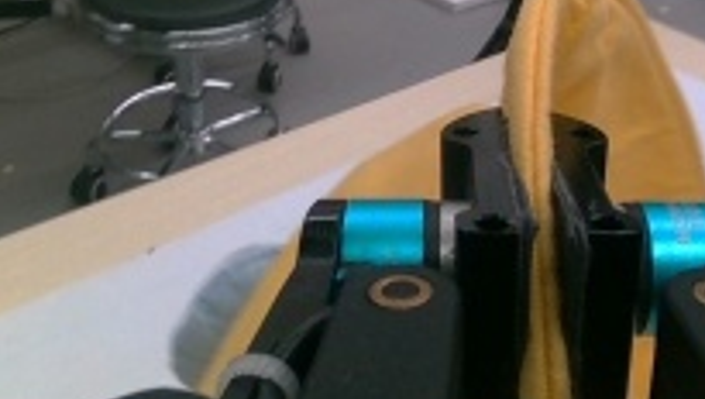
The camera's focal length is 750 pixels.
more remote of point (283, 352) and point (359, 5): point (359, 5)
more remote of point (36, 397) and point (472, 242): point (36, 397)
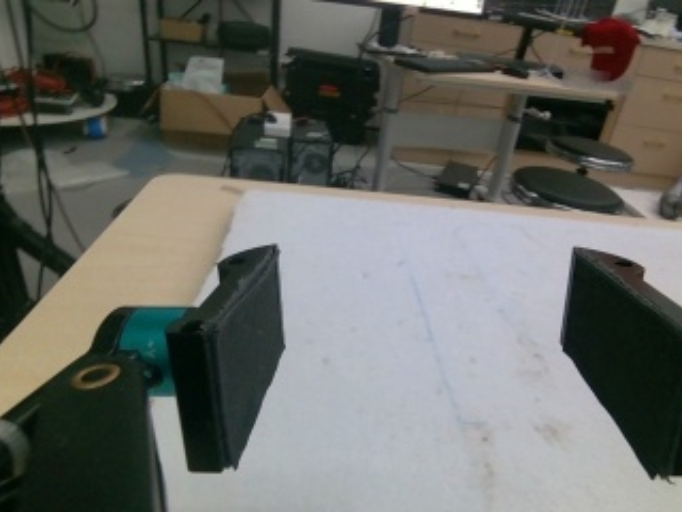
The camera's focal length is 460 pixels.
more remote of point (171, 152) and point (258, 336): point (171, 152)
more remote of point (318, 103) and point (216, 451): point (318, 103)
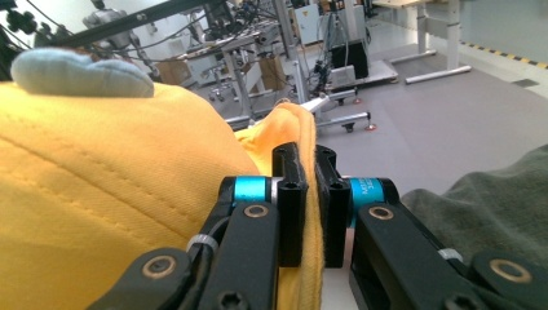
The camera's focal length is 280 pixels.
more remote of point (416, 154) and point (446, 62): point (446, 62)
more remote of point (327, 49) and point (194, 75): point (194, 75)
